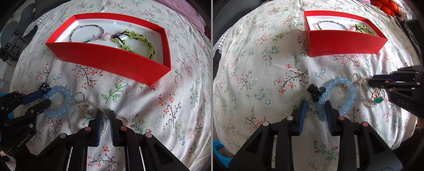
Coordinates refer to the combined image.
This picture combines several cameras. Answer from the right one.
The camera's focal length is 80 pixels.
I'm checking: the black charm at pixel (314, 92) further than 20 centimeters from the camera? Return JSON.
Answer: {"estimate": false}
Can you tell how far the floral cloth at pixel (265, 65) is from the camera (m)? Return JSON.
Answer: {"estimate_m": 0.133}
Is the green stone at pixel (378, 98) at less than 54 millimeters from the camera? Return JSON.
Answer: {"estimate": false}
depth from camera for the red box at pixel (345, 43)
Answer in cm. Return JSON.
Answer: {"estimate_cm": 12.2}
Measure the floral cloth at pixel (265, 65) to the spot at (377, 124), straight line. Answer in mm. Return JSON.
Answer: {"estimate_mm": 239}
